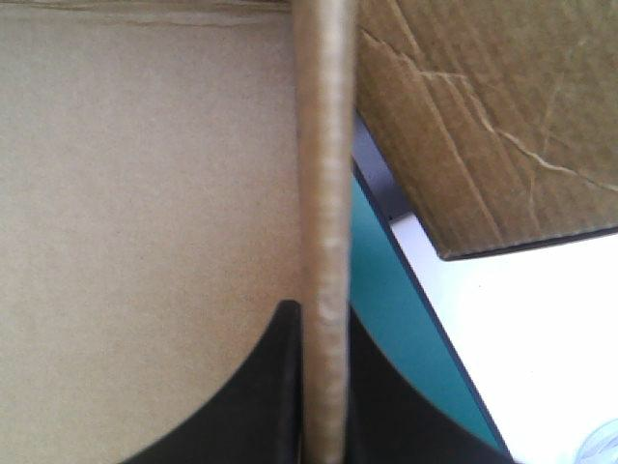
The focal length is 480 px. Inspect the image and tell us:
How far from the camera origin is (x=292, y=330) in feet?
0.330

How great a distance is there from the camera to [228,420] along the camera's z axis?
0.228 ft

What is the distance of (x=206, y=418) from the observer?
0.071 meters

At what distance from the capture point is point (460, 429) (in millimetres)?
68

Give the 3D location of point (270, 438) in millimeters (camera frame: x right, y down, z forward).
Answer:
(-5, 31, 65)

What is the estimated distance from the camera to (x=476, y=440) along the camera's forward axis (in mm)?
65

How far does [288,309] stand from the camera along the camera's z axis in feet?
0.366

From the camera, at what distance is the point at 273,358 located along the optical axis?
0.089m

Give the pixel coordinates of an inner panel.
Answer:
(146, 193)

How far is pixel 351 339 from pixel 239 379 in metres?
0.025

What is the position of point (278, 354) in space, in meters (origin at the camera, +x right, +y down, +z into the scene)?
(-0.006, 0.027, 0.091)

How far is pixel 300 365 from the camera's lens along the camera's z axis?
0.090 meters
